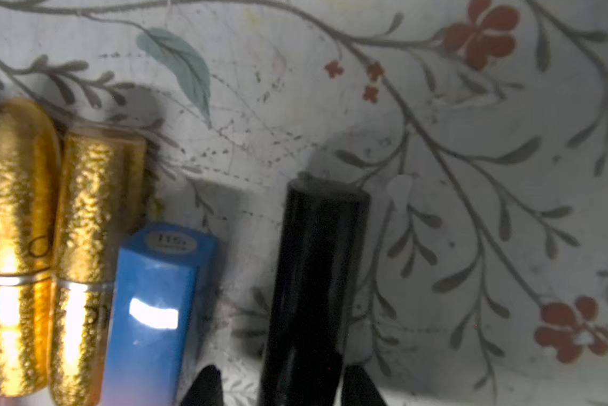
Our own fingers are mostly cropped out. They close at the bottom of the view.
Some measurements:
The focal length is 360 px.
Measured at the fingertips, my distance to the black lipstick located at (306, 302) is 29 mm.
